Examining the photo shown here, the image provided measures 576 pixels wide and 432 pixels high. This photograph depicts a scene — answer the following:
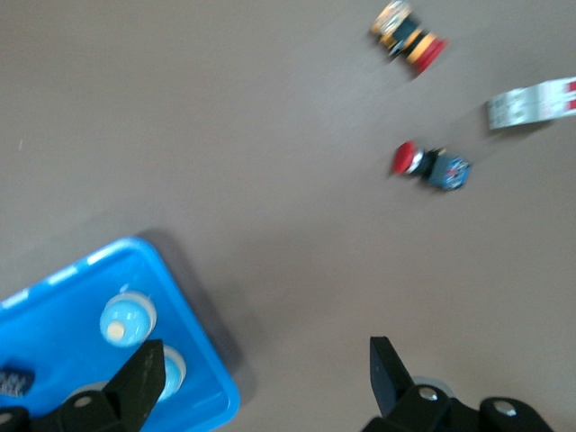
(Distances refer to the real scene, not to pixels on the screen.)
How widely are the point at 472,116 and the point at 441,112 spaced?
1.49 inches

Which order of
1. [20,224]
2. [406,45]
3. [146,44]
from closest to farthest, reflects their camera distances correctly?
1. [406,45]
2. [146,44]
3. [20,224]

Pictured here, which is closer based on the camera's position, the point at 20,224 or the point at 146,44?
the point at 146,44

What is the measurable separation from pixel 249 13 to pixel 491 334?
0.496 m

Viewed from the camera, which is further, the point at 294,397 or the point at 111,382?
the point at 294,397

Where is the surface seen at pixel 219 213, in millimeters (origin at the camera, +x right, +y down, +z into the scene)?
(-87, -5, 428)

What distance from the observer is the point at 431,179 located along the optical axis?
1.295 ft

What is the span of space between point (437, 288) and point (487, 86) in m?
0.250

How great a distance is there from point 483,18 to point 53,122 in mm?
521

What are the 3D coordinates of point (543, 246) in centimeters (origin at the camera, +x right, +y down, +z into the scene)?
(31.6, 3.6, 43.0)

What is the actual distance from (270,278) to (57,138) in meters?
0.311

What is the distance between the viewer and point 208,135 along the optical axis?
41.6cm

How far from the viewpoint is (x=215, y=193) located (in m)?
0.425

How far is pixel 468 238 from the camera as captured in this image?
1.412 ft

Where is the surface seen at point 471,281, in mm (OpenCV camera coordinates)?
(229, 81, 438)

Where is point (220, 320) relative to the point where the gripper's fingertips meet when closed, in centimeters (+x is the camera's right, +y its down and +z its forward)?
(-7.9, 7.3, 28.3)

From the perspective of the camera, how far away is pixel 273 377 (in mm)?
457

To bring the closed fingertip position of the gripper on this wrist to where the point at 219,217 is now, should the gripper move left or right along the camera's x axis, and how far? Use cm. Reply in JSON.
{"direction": "left", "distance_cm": 7.6}

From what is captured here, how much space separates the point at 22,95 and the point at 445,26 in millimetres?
506

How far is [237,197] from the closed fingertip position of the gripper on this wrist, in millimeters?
280

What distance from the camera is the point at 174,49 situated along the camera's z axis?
40.4cm

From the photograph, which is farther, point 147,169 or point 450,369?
point 450,369

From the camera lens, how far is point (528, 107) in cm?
36.1

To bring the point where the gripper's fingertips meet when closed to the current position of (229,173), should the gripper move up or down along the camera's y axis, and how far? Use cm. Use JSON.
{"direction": "up", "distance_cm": 11.3}

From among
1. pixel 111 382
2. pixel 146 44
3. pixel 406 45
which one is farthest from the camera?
pixel 146 44

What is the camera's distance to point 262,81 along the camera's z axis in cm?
40.8

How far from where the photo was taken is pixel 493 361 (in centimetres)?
45.2
